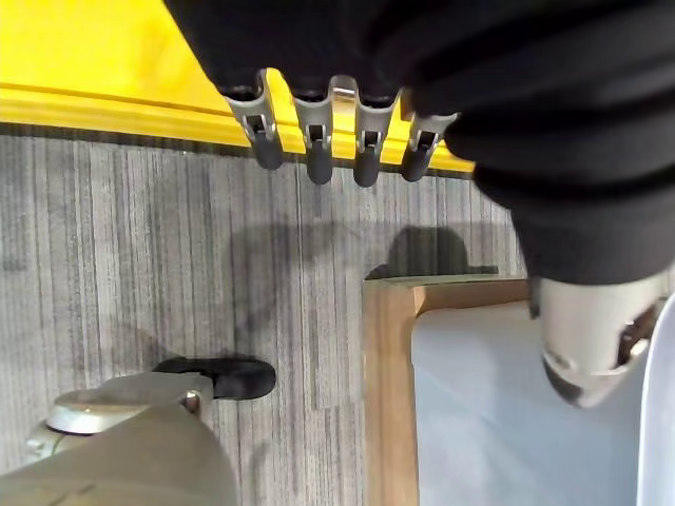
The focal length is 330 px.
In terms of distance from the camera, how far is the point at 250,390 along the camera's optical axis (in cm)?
56.7

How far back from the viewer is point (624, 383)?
0.775 feet

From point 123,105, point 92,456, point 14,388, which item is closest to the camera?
point 92,456

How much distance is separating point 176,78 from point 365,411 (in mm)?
609

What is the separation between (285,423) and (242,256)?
12.33 inches

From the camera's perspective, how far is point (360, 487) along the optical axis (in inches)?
25.37

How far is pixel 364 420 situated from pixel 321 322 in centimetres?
21.5

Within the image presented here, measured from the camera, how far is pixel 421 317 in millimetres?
562

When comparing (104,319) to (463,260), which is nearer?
(104,319)

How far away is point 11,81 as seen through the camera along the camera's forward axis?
0.988 feet

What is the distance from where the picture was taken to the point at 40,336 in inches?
19.43

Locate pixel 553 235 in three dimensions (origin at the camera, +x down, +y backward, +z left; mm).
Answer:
(-7, -68, -43)

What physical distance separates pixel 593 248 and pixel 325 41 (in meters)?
0.065

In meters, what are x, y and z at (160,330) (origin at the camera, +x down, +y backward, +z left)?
(0.096, -0.542, 0.300)

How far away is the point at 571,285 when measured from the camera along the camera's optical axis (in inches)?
3.01

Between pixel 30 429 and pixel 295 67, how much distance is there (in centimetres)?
67.9

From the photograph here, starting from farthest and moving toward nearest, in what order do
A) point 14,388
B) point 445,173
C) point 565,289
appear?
point 445,173 → point 14,388 → point 565,289

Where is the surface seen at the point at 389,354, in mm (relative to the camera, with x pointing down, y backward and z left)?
(165, -653, -90)

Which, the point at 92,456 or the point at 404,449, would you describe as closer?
the point at 92,456

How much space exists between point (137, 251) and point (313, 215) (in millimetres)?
298

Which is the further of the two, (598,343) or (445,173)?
(445,173)

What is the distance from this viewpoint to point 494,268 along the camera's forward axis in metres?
0.764

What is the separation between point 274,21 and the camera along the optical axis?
0.061m
